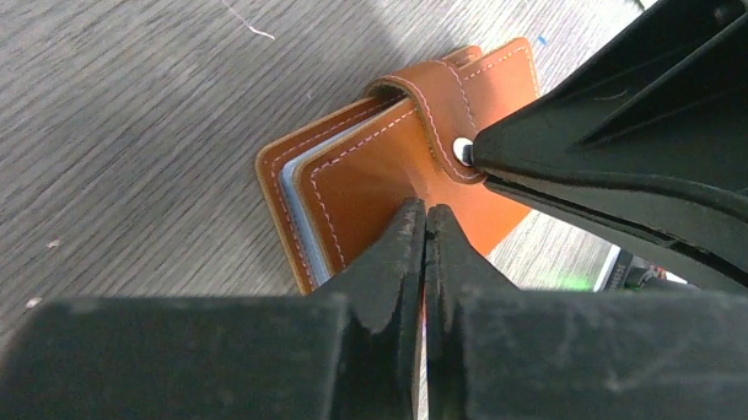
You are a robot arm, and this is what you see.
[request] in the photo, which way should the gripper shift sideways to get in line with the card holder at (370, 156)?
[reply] left
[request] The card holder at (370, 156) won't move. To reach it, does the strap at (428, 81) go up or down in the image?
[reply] down
